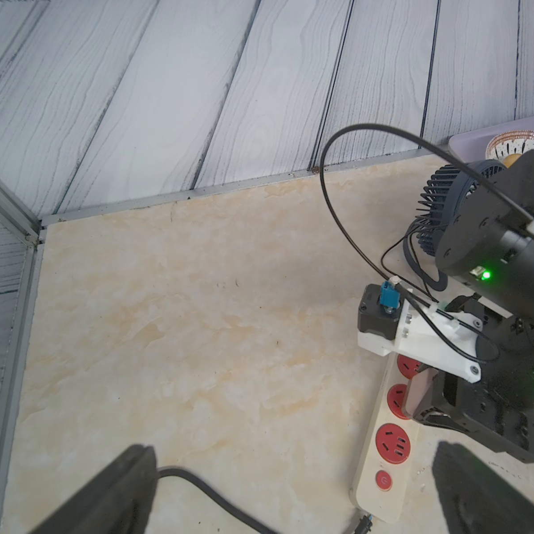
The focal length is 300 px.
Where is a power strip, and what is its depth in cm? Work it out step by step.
Pixel: (378, 488)
Opposite edges: (367, 431), (413, 444)
Size in pixels = sqrt((413 - 367)^2 + (444 - 431)^2) = 48 px
Physical size ≈ 4.9 cm
Depth = focal length * physical size / size in pixels = 300 * 4.9 / 48 = 30.6 cm
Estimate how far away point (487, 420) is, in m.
0.20
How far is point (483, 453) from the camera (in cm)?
34.1
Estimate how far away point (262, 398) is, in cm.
36.3
